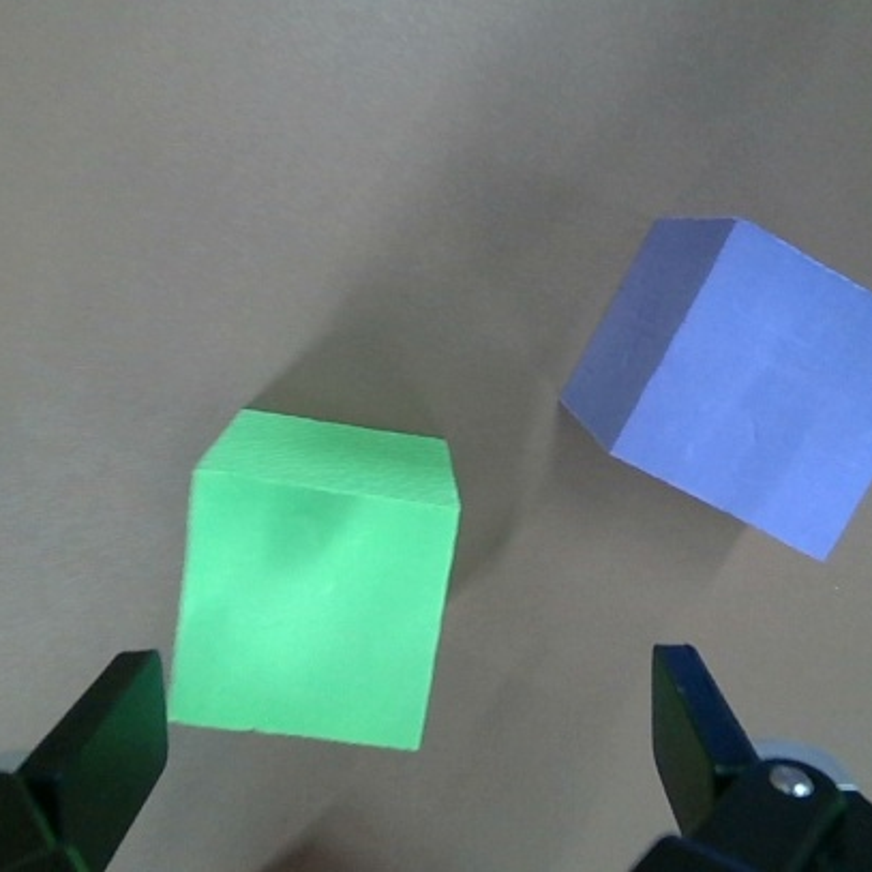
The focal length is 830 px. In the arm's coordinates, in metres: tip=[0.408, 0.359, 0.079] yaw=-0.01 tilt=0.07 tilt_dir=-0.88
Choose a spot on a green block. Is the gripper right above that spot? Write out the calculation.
Green block: pixel (313, 575)
Where the gripper would land: (409, 618)
Gap right in the image ≈ -0.020 m
Gap up in the image ≈ 0.011 m
Image right, in the arm's axes = (cos(yaw), sin(yaw)) = (cos(-0.01), sin(-0.01)) = (1.000, -0.010)
Image up, in the arm's axes = (-sin(yaw), cos(yaw)) = (0.010, 1.000)
Move = gap right × image right + gap up × image up = -0.020 × (1.000, -0.010) + 0.011 × (0.010, 1.000) = (-0.020, 0.011) m
Target = tip + move = (0.408, 0.359) + (-0.020, 0.011) = (0.388, 0.370) m
Distance to move = √((-0.020)² + 0.011²) = 0.023 m
Lined up (within 0.02 m)? 0.023 ≥ 0.02, so no
